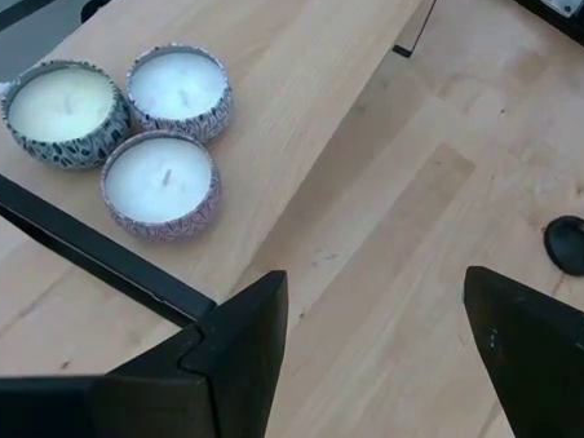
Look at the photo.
The black candle stick holder seen at (x=574, y=244) would end up on which side, right or left, if the picture were turned through 180°?
a. left b. right
a.
Splitting the image down the middle, would the right piece hold less or more of the small patterned candle bowl seen at (x=66, y=115) than the left piece?
a. less b. more
a.
If this photo were placed immediately to the right of another photo, would the black candle stick holder seen at (x=574, y=244) be closer to the join than to this photo's outer edge?
a. yes b. no
b.
